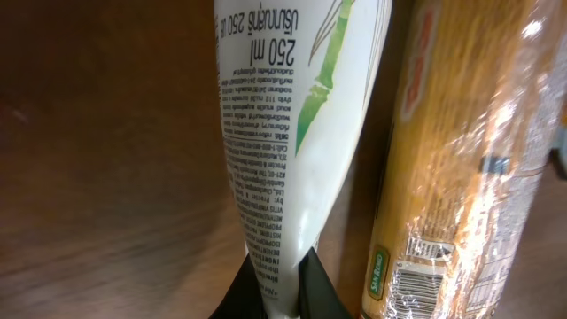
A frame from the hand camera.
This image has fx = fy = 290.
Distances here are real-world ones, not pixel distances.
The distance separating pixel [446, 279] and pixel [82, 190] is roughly 19.2 cm.
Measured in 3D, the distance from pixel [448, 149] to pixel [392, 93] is 4.2 cm.
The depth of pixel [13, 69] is 12.1 cm.
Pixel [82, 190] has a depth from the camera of 14.0 cm.
